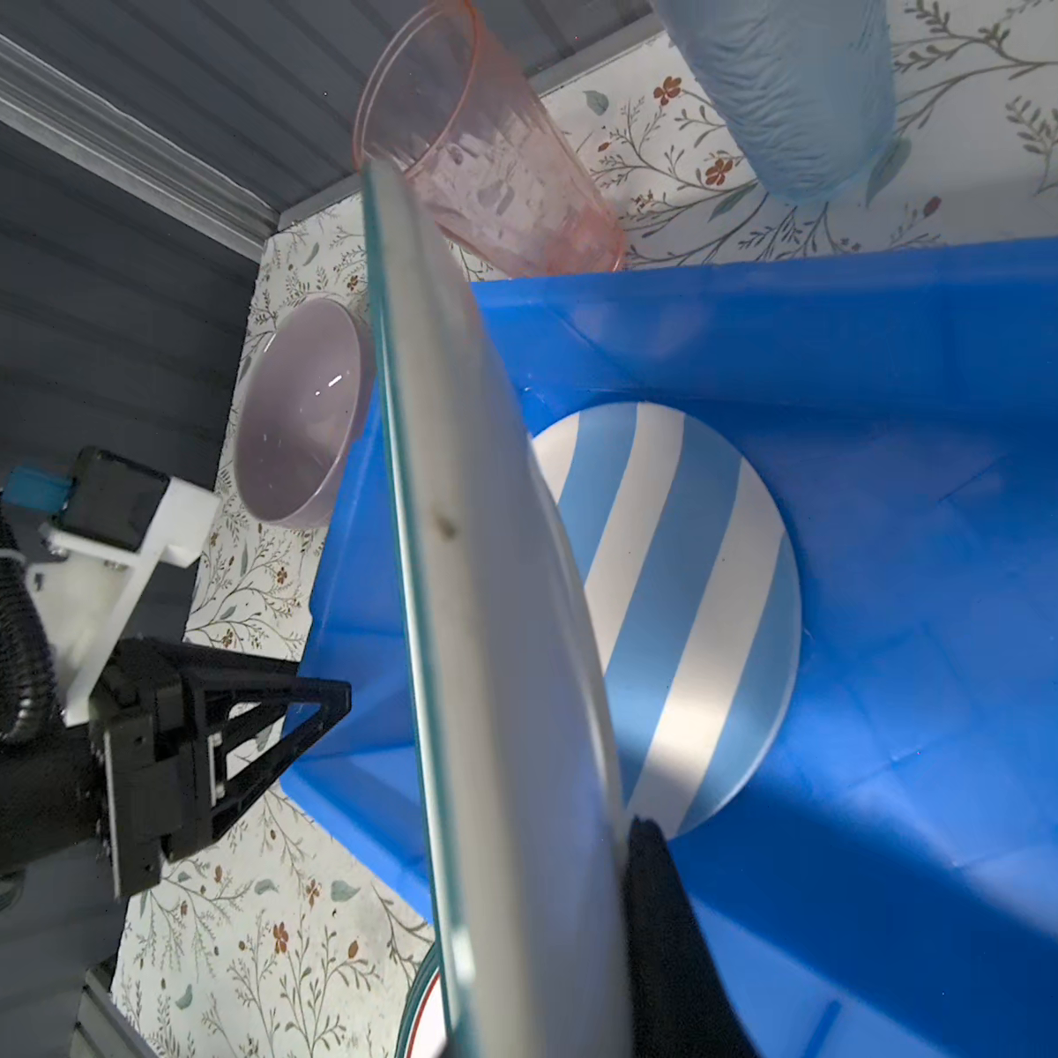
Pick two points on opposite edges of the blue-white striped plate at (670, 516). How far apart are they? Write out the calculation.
True span ≈ 17.7 cm
Edge pixels: (638, 403), (738, 788)
Span in the image = √((738 - 638)² + (788 - 403)²) = 398 px
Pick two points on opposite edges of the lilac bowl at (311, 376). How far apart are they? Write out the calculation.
True span ≈ 15.2 cm
Edge pixels: (264, 521), (340, 305)
Span in the image = √((340 - 264)² + (521 - 305)²) = 229 px
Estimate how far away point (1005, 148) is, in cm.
25.2
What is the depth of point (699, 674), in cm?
27.0
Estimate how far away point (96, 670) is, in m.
0.219
